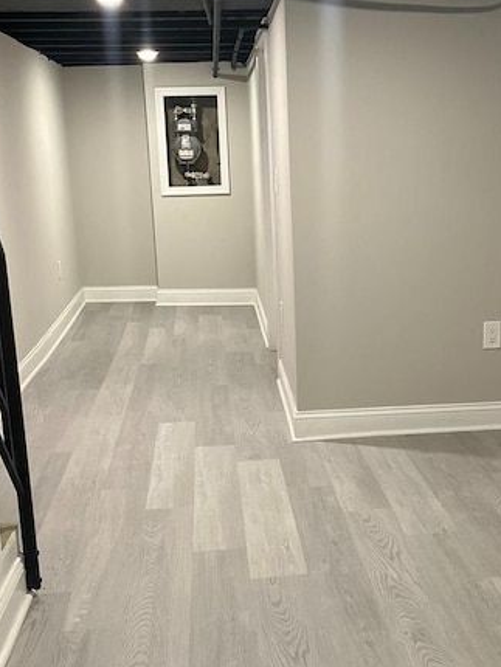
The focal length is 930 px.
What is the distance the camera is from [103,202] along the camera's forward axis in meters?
8.81

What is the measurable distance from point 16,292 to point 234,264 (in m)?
3.17

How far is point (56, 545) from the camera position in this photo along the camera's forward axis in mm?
3263

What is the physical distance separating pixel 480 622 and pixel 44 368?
4.15 metres

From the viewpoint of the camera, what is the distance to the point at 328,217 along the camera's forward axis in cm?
419

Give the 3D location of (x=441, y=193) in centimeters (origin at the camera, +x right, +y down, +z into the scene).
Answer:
(86, -63, 418)

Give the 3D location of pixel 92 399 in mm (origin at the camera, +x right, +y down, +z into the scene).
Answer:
(-889, 376, 5307)

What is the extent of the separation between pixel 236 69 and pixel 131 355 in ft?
9.98

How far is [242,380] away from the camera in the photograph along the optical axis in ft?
18.4

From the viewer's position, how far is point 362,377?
14.2 feet

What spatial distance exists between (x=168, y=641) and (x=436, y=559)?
37.4 inches

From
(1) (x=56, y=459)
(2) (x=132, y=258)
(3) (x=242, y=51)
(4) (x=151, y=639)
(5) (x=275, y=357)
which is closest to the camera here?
(4) (x=151, y=639)

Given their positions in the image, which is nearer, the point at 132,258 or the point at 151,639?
the point at 151,639

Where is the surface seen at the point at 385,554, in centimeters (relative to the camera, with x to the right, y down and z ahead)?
(45, 74, 306)

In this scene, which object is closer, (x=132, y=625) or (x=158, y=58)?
(x=132, y=625)

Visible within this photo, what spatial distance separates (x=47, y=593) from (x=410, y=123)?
2.51 metres

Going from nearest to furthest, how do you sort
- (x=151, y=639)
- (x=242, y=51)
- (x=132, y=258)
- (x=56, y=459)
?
1. (x=151, y=639)
2. (x=56, y=459)
3. (x=242, y=51)
4. (x=132, y=258)

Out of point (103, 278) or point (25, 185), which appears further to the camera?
point (103, 278)

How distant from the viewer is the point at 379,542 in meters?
3.16

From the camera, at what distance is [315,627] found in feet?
8.55

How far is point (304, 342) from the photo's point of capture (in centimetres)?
429

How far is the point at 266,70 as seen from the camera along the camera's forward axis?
554 cm

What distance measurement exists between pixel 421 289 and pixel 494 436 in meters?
0.77
